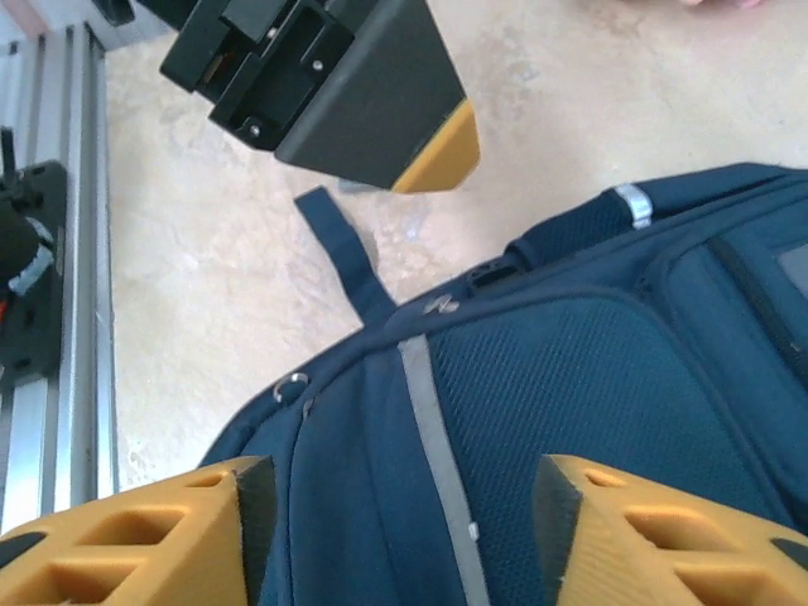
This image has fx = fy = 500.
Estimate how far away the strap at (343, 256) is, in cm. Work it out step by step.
Real size ≈ 2.2 cm
Edges: (333, 263), (362, 246)
Apparent size = √((362 - 333)² + (263 - 246)²) = 34 px
Distance from the camera = focal length · real size / apparent size = 500 · 2.2 / 34 = 32.4 cm
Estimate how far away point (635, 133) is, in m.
0.363
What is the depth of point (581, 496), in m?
0.073
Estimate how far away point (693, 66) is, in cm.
39.1
